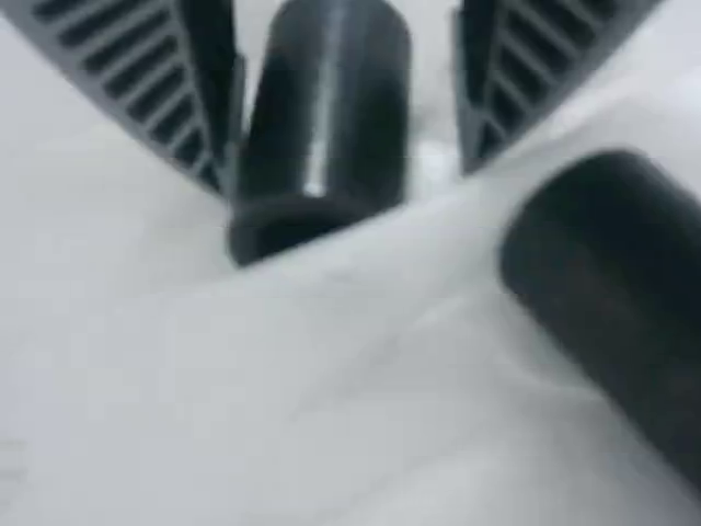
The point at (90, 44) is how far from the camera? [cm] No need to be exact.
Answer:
about 6 cm
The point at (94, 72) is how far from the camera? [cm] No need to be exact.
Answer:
about 7 cm
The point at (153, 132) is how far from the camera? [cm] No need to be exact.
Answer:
about 8 cm
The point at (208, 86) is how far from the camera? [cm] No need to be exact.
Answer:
about 8 cm
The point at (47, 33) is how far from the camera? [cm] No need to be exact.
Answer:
about 6 cm
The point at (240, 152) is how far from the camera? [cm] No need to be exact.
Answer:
about 10 cm
